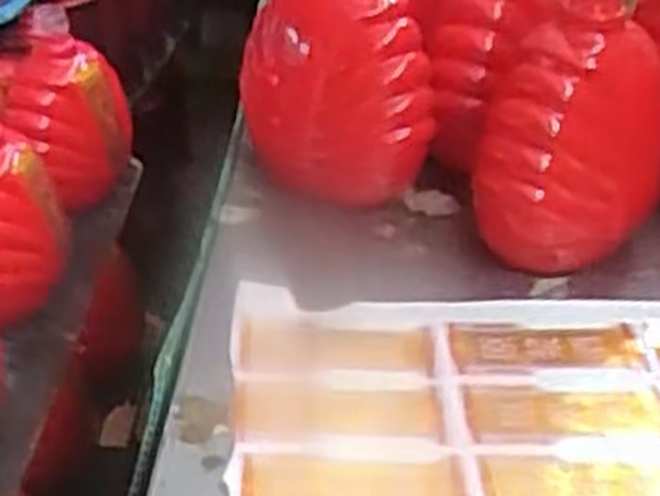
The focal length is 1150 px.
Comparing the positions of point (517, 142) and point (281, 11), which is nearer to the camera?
point (517, 142)

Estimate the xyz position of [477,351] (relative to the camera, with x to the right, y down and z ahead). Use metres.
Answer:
(0.076, 0.054, 0.601)

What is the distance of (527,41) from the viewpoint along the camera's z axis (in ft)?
2.062

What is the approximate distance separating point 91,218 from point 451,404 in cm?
52.0

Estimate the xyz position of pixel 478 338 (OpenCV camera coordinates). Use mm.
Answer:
(79, 48, 612)

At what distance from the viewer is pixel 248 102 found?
82.1 cm

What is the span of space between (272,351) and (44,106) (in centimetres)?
46.3

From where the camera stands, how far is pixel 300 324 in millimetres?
619

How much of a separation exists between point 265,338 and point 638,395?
0.190 metres

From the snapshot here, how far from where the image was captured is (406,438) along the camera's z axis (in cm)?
54.2

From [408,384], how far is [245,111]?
310mm

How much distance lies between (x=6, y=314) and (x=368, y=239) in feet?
1.011

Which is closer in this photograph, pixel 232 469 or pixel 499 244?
pixel 232 469

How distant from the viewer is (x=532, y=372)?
0.590 m

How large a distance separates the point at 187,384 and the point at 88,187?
46.5cm

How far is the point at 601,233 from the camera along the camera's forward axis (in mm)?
654

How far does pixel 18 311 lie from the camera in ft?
2.819

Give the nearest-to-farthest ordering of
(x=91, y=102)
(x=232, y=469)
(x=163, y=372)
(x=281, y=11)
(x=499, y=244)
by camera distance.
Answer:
(x=232, y=469) < (x=163, y=372) < (x=499, y=244) < (x=281, y=11) < (x=91, y=102)

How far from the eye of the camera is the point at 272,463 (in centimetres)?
52.1

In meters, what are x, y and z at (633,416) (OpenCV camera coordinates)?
(0.145, 0.080, 0.553)

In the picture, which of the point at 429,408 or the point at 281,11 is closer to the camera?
the point at 429,408

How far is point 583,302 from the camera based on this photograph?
0.633m

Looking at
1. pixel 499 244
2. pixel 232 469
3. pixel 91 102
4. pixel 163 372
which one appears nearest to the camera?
pixel 232 469
